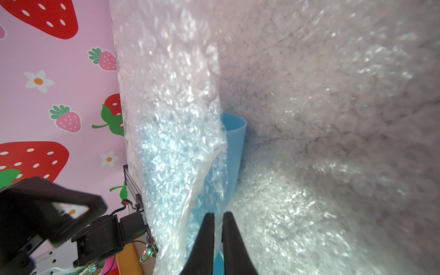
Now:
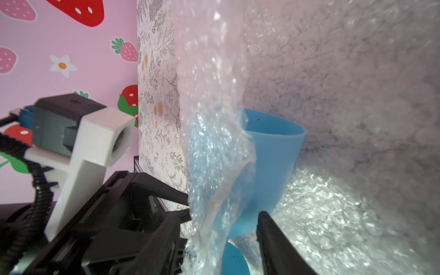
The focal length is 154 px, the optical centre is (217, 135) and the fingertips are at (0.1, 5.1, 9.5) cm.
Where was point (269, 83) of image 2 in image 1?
[223, 82]
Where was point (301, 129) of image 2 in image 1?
[243, 122]
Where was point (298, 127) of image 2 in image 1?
[242, 120]
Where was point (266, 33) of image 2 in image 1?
[215, 34]
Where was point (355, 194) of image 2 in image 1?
[299, 183]
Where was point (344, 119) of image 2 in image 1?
[283, 112]
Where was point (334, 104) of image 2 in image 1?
[274, 99]
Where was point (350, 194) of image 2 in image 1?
[295, 183]
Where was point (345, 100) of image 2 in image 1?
[282, 94]
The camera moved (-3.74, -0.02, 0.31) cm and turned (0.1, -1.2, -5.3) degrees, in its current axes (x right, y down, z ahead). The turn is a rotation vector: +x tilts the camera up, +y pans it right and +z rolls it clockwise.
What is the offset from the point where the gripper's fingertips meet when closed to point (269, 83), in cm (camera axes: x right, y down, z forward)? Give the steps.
Match in image 1: (223, 82)
Lens distortion: small
Without the rotation = (223, 82) rotated by (-0.1, 1.2, 5.3) degrees = (231, 83)
Disparity in x = 231 - 269 = -38 px
Pixels from centre = 231 - 217 = 14 px
Depth = (focal length * move right - pixels from centre * move ahead) / disparity = (154 * (-3.74) - 14 * 0.31) / (-38) = (-575.96 - 4.34) / (-38) = -580.3 / (-38) = 15.3 cm
Right of the camera ~ 5.2 cm
Down from the camera ~ -4.8 cm
Offset = (right, down, depth) - fingertips = (5.2, -4.8, 15.3) - (0.1, 5.1, 9.5) = (5.1, -9.9, 5.8) cm
Would closing now pinch that exact spot? no
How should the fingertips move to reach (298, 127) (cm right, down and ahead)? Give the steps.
Match in image 1: (242, 120)
Lens distortion: small
Without the rotation = (242, 120) rotated by (-0.1, 1.2, 5.3) degrees = (247, 123)
Disparity in x = 247 - 298 = -51 px
Pixels from centre = 247 - 217 = 30 px
Depth = (focal length * move right - pixels from centre * move ahead) / disparity = (154 * (-3.74) - 30 * 0.31) / (-51) = (-575.96 - 9.3) / (-51) = -585.26 / (-51) = 11.5 cm
Right of the camera = (x - centre x) * depth / focal length = (298 - 217) * 11.5 / 154 = 6.0 cm
Down from the camera = (y - centre y) * depth / focal length = (127 - 135) * 11.5 / 154 = -0.6 cm
Offset = (right, down, depth) - fingertips = (6.0, -0.6, 11.5) - (0.1, 5.1, 9.5) = (5.9, -5.7, 2.0) cm
Would closing now pinch that exact spot? no
